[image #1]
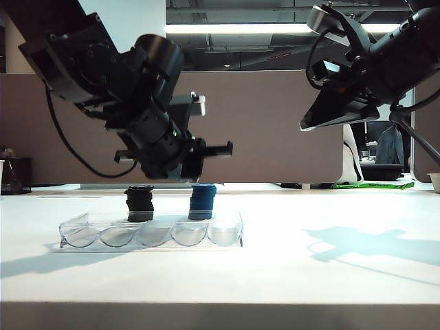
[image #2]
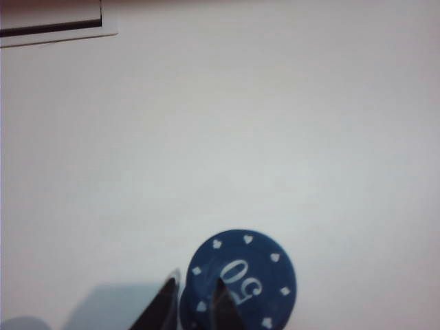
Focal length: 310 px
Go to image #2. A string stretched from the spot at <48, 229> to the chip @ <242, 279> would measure 0.12m.
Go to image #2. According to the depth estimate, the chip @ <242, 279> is 0.11m from the camera.
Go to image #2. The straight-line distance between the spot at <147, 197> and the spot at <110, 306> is 0.06m.
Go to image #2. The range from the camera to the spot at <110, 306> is 0.15m.
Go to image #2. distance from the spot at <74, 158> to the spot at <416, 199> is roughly 0.22m
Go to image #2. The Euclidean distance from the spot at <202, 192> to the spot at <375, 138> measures 0.13m.
